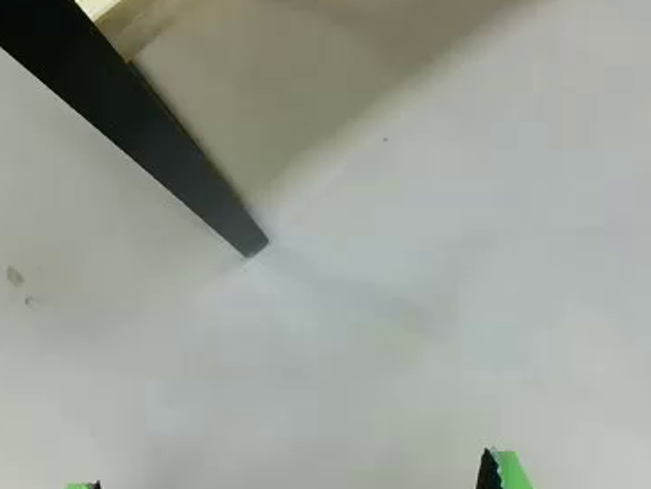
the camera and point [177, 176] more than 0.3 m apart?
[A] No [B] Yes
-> A
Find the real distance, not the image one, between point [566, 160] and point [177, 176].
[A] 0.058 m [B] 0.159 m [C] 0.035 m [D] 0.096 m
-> B
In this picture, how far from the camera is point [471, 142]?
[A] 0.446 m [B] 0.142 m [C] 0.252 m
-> C
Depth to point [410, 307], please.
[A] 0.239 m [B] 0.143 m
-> A
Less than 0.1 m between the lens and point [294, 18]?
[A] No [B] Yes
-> A
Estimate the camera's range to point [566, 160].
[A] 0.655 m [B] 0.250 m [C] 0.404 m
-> B
